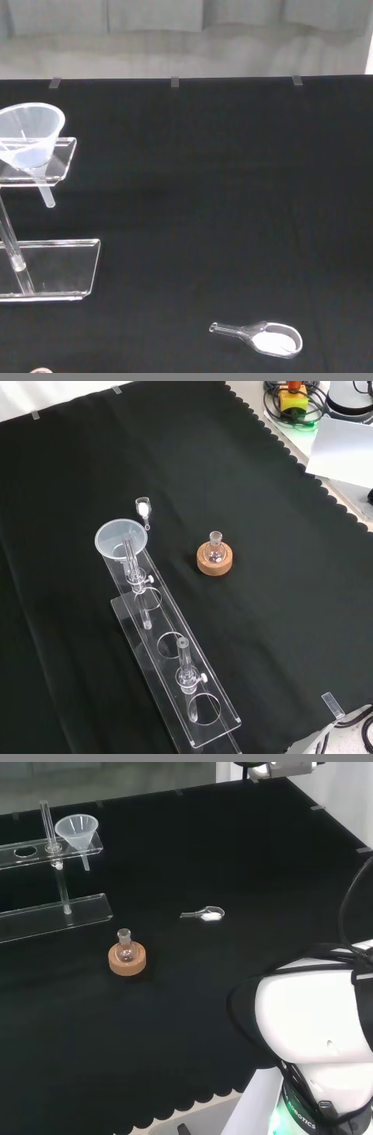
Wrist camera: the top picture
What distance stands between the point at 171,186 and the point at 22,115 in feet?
0.975

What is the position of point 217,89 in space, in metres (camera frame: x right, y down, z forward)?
(0.067, -0.209, 1.015)

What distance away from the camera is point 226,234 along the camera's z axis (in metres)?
0.684

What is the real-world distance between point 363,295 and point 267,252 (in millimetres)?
134

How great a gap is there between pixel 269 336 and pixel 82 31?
94.2 cm

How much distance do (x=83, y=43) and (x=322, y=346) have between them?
983mm

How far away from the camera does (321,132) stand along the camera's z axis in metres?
0.880

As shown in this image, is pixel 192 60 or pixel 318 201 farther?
pixel 192 60

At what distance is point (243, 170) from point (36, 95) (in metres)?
0.482

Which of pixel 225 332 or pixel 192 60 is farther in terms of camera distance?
pixel 192 60

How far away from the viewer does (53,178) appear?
0.495 m

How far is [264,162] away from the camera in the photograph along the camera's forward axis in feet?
2.665

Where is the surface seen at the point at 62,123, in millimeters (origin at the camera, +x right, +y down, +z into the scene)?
(-127, -64, 493)

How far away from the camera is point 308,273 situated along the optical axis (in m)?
0.625

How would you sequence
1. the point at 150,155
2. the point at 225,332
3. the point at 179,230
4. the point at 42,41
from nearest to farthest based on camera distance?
the point at 225,332, the point at 179,230, the point at 150,155, the point at 42,41

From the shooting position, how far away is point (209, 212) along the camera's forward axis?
0.720m

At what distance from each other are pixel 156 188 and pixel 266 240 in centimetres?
20.2

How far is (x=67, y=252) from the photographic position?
659 mm

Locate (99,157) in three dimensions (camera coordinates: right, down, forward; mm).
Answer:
(-150, -49, 831)

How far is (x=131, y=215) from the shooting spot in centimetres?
71.9

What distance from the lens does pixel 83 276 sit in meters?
0.627

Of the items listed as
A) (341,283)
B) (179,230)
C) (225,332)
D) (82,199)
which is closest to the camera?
(225,332)

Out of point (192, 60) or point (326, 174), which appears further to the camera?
point (192, 60)
